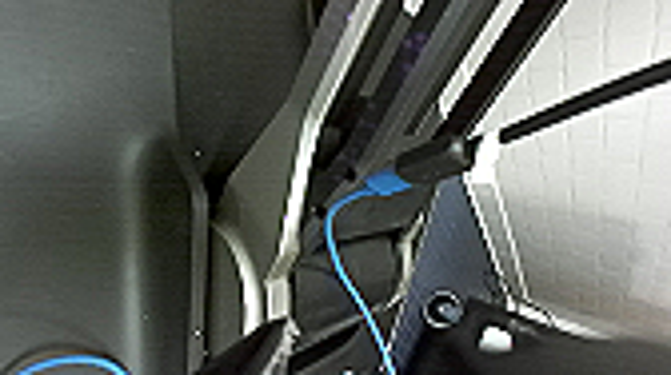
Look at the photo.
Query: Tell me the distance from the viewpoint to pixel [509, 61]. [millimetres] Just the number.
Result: 212
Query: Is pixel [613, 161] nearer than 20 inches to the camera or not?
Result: no
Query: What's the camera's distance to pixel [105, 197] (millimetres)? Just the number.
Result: 237
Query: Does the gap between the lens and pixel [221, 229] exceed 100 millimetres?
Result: yes
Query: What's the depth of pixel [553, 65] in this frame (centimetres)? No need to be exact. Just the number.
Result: 81
